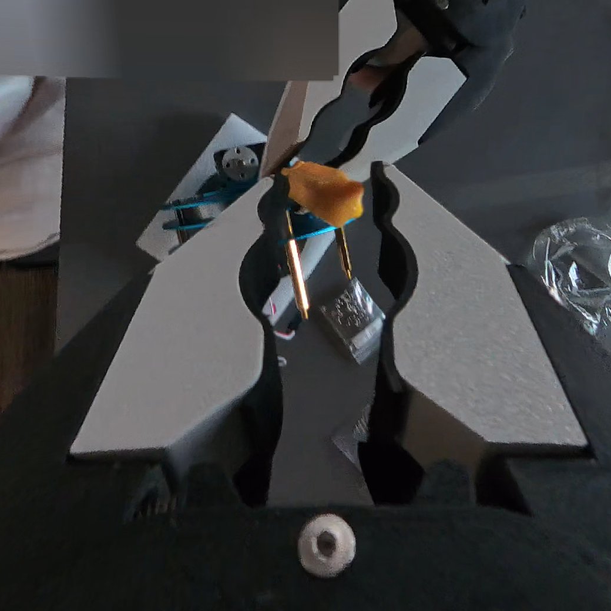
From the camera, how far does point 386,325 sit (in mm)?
83

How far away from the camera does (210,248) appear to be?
0.333 ft

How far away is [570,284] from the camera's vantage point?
1.377ft

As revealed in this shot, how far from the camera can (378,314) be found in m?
0.395

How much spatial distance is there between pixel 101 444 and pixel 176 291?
31 mm

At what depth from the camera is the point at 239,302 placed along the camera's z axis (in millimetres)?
90

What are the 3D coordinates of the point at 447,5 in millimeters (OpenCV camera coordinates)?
(65, -137, 191)

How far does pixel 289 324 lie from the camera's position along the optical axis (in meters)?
0.376

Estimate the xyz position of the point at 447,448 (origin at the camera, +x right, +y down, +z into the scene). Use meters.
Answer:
(0.020, 0.019, 0.071)

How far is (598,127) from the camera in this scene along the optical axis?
38.6 centimetres

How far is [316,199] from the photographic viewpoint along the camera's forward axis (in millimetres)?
142

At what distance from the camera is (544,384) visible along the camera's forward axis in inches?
2.88

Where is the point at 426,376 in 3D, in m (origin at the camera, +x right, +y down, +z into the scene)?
(0.019, 0.010, 0.075)
